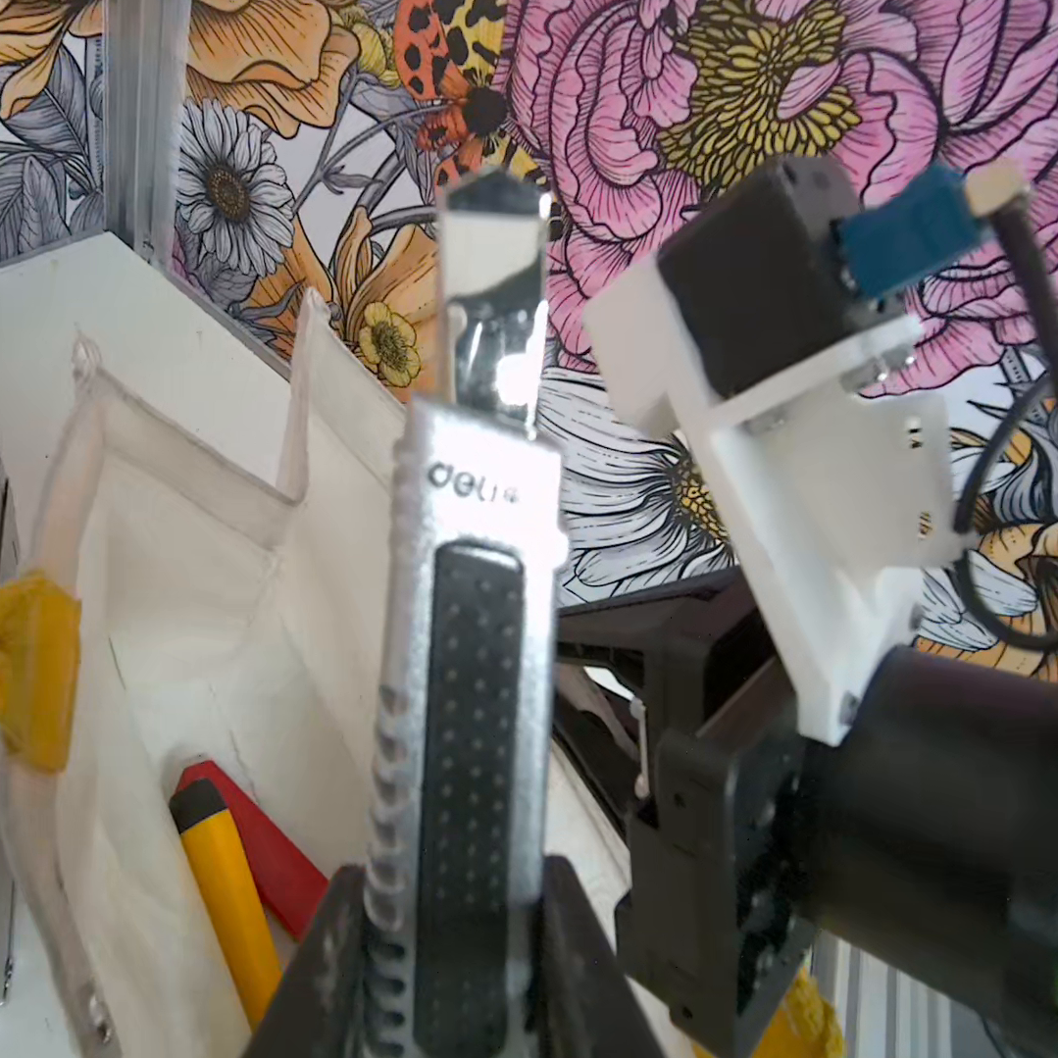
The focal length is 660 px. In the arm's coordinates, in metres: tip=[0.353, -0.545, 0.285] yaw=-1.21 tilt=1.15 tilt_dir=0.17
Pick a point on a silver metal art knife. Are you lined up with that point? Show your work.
Silver metal art knife: pixel (476, 673)
Going straight down, the gripper lands at: (454, 905)
Gap right in the image: about -0.010 m (as if seen from straight overhead; perspective puts the point's pixel right of the landing spot)
Gap up in the image: about 0.019 m
Image right, in the arm's axes = (cos(yaw), sin(yaw)) = (cos(-1.21), sin(-1.21)) = (0.353, -0.936)
Image up, in the arm's axes = (-sin(yaw), cos(yaw)) = (0.936, 0.353)
Move = gap right * image right + gap up * image up = -0.010 * (0.353, -0.936) + 0.019 * (0.936, 0.353) = (0.014, 0.016) m
Target = tip + move = (0.353, -0.545) + (0.014, 0.016) = (0.367, -0.529) m
Distance to move = sqrt(0.014^2 + 0.016^2) = 0.021 m
Lined up (within 0.02 m)? 0.021 >= 0.02, so no
